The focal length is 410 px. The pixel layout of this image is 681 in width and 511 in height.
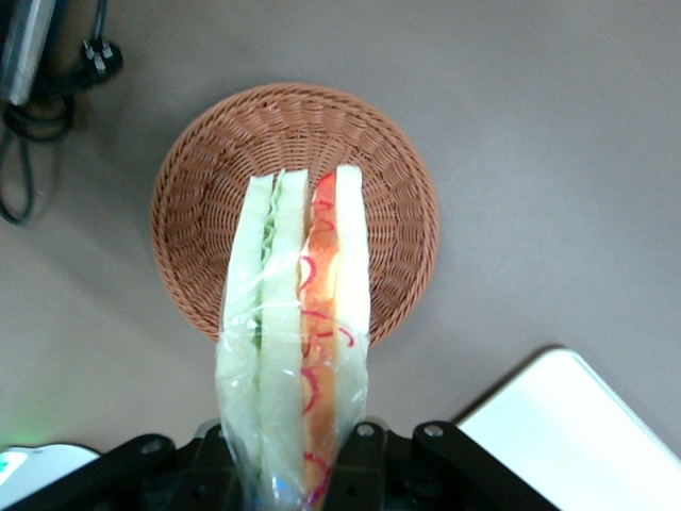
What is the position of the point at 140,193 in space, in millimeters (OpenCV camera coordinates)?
(-228, -76, 463)

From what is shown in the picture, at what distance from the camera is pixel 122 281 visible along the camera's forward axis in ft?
1.60

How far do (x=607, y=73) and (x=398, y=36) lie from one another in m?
0.22

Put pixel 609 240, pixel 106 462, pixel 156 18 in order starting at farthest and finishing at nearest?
pixel 609 240 > pixel 156 18 > pixel 106 462

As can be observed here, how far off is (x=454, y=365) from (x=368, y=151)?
28.4cm

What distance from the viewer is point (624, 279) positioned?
19.30 inches

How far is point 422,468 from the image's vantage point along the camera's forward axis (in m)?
0.10

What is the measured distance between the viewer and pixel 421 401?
53.1cm

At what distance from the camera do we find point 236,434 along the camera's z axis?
4.41 inches

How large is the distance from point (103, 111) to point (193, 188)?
0.429ft

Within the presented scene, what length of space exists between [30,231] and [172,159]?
0.725 ft

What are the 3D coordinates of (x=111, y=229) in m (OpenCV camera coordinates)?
(-0.268, -0.036, 0.473)

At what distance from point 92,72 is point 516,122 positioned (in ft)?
1.45

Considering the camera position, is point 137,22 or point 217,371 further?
point 137,22

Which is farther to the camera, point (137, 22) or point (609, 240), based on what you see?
point (609, 240)

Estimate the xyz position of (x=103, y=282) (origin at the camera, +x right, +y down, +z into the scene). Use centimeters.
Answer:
(-28.6, 2.6, 49.0)

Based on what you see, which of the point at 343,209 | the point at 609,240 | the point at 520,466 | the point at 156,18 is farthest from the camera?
the point at 520,466

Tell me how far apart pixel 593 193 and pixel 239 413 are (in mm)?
484

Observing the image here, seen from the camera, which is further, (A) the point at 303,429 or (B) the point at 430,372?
(B) the point at 430,372

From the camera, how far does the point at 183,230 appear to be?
0.44 meters

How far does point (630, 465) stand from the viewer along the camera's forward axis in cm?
55.4

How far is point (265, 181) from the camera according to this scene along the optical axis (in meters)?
0.16

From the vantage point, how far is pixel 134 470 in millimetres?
99
